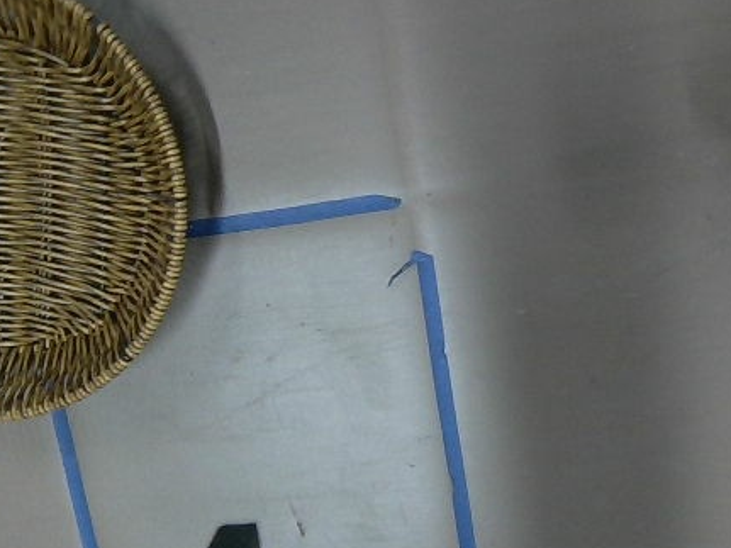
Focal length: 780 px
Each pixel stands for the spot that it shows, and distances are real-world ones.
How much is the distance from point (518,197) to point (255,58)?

164 mm

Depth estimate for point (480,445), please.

459 mm

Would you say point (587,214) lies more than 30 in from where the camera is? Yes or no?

No

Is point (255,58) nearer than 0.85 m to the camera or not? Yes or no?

Yes

